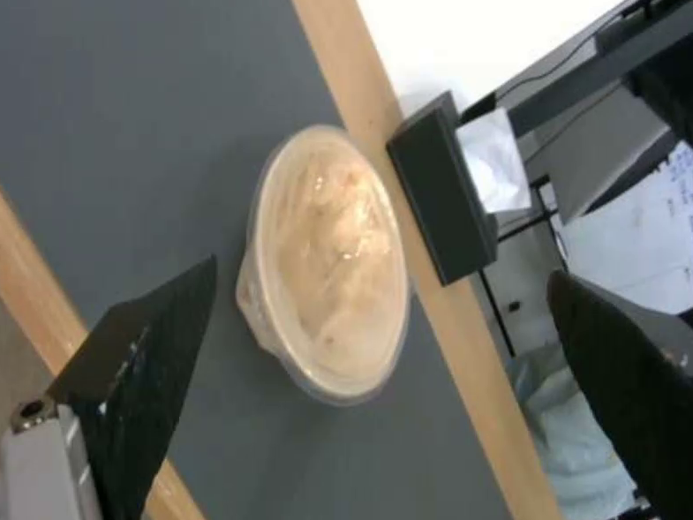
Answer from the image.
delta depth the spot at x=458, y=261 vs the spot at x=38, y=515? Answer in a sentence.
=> With the spot at x=38, y=515 set to zero depth, the spot at x=458, y=261 sits at 0.619 metres.
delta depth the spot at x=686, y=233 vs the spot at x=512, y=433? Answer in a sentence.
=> With the spot at x=512, y=433 set to zero depth, the spot at x=686, y=233 sits at 1.581 metres.
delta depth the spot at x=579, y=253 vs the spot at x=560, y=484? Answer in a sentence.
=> With the spot at x=560, y=484 set to zero depth, the spot at x=579, y=253 sits at 1.414 metres.
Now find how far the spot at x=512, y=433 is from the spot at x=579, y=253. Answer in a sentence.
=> The spot at x=512, y=433 lies at a distance from the spot at x=579, y=253 of about 2.147 metres.
